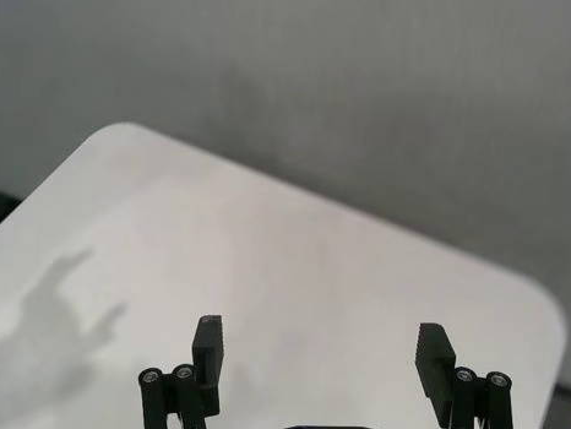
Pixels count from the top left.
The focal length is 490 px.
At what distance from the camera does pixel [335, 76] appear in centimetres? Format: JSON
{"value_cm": 54.5}
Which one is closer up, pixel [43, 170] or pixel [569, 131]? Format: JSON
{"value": "pixel [569, 131]"}
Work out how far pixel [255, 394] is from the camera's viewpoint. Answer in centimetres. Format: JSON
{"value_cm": 41.3}
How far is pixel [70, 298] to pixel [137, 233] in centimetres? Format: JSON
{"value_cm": 9.5}
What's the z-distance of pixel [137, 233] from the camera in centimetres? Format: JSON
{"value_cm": 53.2}
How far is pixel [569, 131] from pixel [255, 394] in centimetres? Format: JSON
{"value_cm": 38.2}
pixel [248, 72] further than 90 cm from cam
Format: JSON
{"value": false}
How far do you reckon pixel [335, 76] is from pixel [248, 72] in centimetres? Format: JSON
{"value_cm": 11.8}
